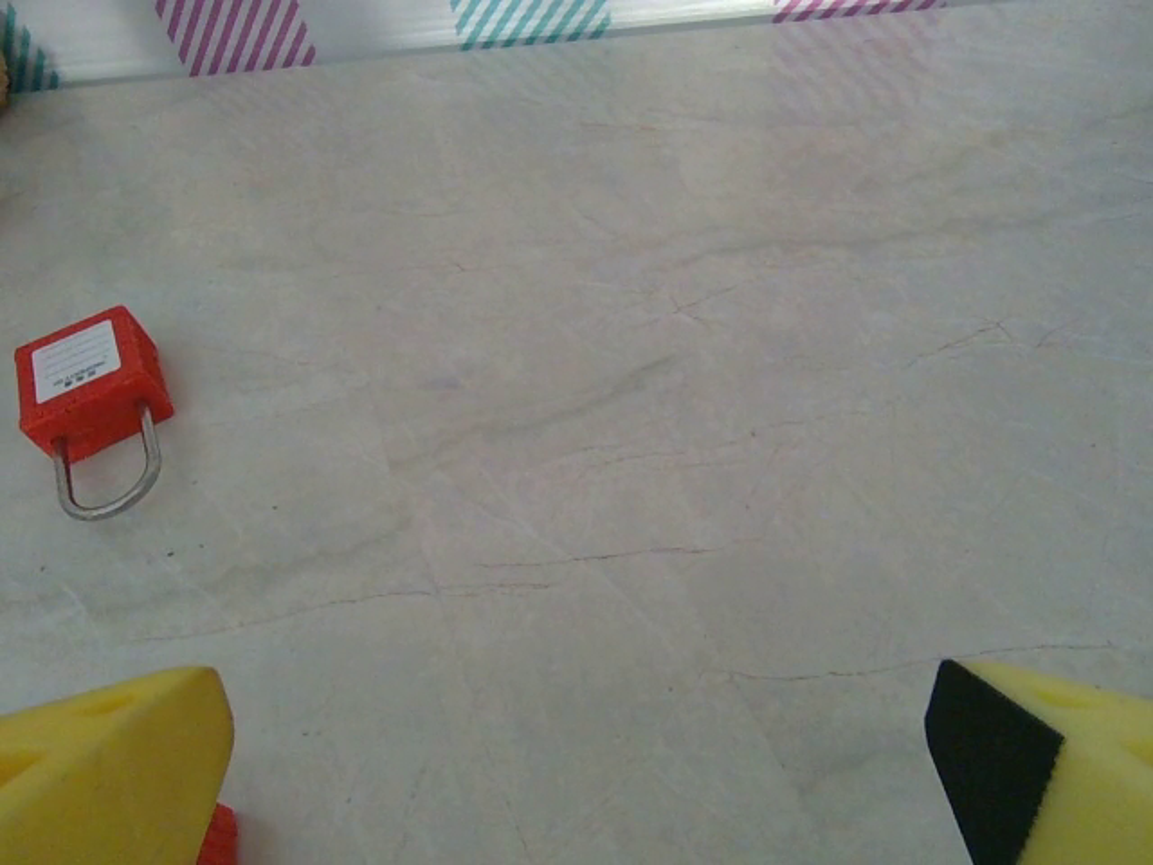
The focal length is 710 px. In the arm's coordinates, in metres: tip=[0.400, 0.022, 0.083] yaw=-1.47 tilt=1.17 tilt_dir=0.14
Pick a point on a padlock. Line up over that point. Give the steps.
Padlock: at (90, 379)
Where the gripper would land: (615, 826)
Error right in the picture ≈ -0.162 m
Error up in the picture ≈ 0.128 m
Picture right, in the arm's axes = (cos(yaw), sin(yaw)) = (cos(-1.47), sin(-1.47)) = (0.101, -0.995)
Picture up, in the arm's axes = (-sin(yaw), cos(yaw)) = (0.995, 0.101)
Move = error right × picture right + error up × picture up = -0.162 × (0.101, -0.995) + 0.128 × (0.995, 0.101) = (0.111, 0.174) m
Goal = tip + move = (0.400, 0.022) + (0.111, 0.174) = (0.511, 0.196) m
Distance to move = √(0.111² + 0.174²) = 0.206 m
Lined up already (within 0.02 m)? 0.206 ≥ 0.02, so no
